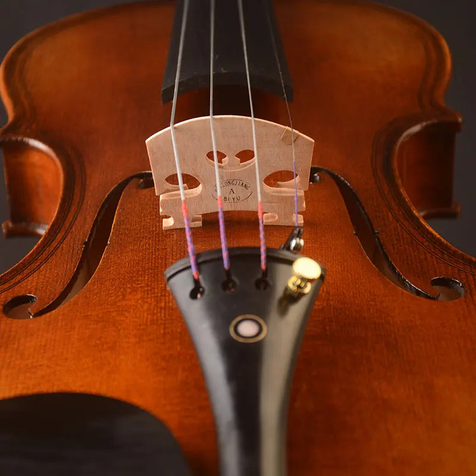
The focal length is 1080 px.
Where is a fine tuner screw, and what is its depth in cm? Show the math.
Position in the image: (302, 276)
Edges: (291, 296), (313, 259)
Size in pixels = sqrt((313 - 291)^2 + (296 - 259)^2) = 43 px
Actual size ≈ 1.1 cm
Distance from the camera = focal length * actual size / size in pixels = 1080 * 1.1 / 43 = 27.6 cm
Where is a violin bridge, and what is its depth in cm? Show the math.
Position in the image: (230, 169)
Edges: (152, 168), (310, 169)
Size in pixels = sqrt((310 - 152)^2 + (169 - 168)^2) = 158 px
Actual size ≈ 4.8 cm
Distance from the camera = focal length * actual size / size in pixels = 1080 * 4.8 / 158 = 32.8 cm
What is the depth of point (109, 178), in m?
0.369
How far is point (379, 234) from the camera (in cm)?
34.0
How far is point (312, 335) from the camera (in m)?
0.285
